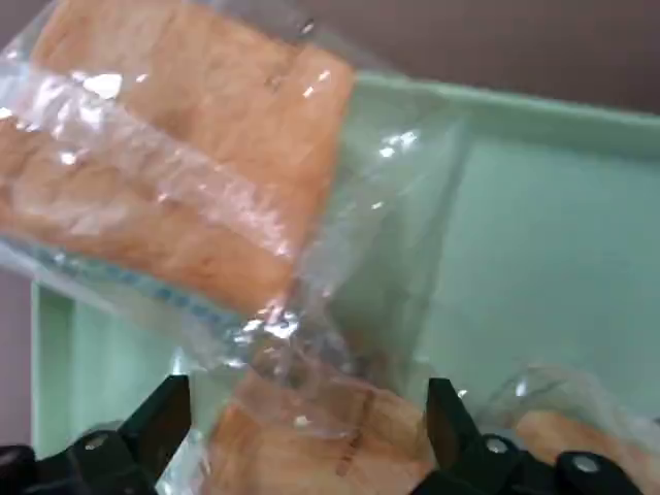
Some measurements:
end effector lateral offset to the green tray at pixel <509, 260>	right 7.4 cm
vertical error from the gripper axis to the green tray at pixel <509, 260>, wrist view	up 4.9 cm
